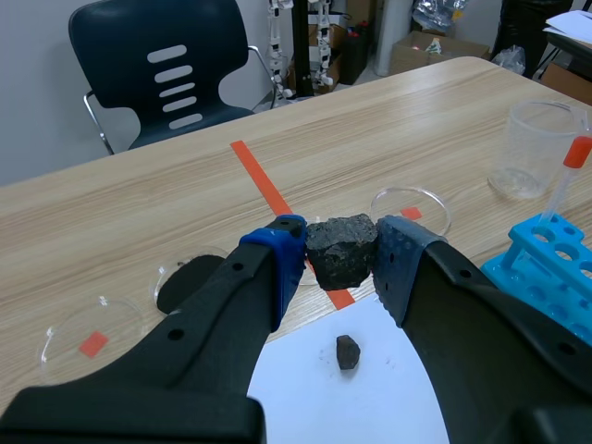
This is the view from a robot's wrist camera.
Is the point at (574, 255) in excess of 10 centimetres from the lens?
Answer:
yep
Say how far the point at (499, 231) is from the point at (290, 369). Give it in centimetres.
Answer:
approx. 27.6 centimetres
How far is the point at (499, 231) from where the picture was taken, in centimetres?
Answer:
approx. 40.3 centimetres
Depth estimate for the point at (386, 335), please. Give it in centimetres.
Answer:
approx. 32.2 centimetres
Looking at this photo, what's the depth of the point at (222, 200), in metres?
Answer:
approx. 0.458 metres
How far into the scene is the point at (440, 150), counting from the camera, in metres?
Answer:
approx. 0.511 metres
